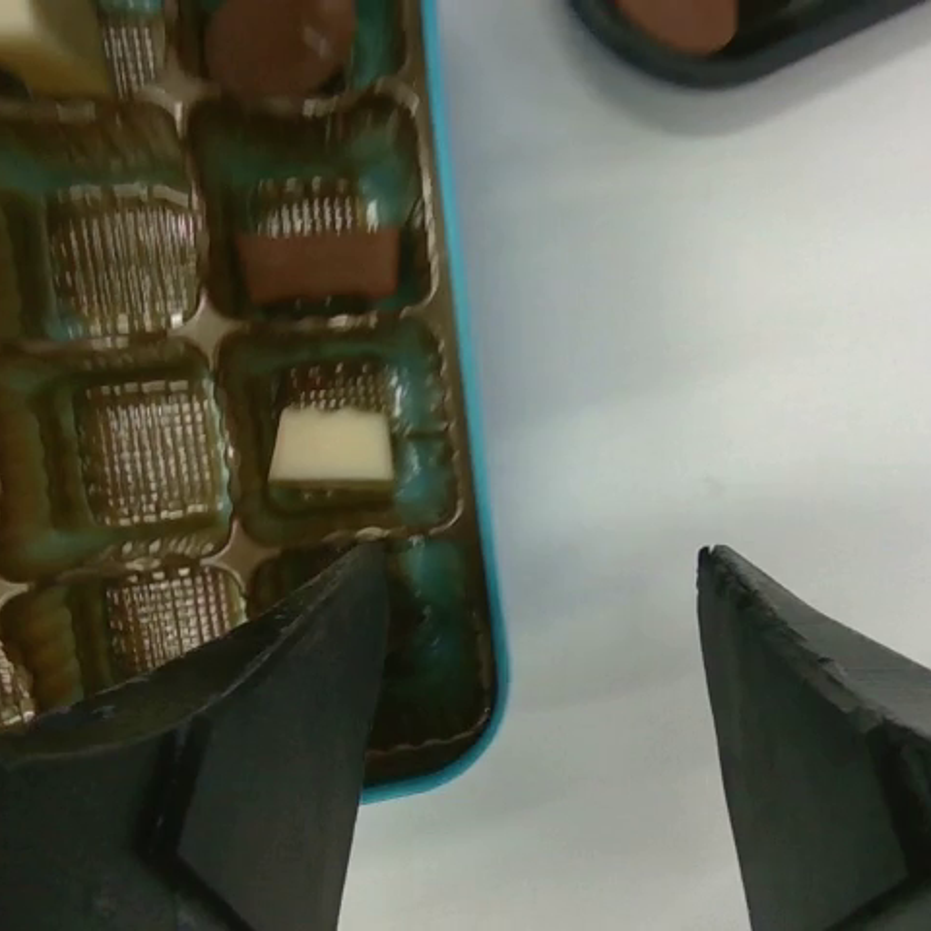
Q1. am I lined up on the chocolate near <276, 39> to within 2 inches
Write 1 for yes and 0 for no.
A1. 0

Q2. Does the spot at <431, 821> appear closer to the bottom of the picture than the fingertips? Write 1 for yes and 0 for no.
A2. 1

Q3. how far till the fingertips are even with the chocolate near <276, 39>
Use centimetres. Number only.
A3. 9.0

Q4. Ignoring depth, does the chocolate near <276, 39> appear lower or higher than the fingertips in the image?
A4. higher

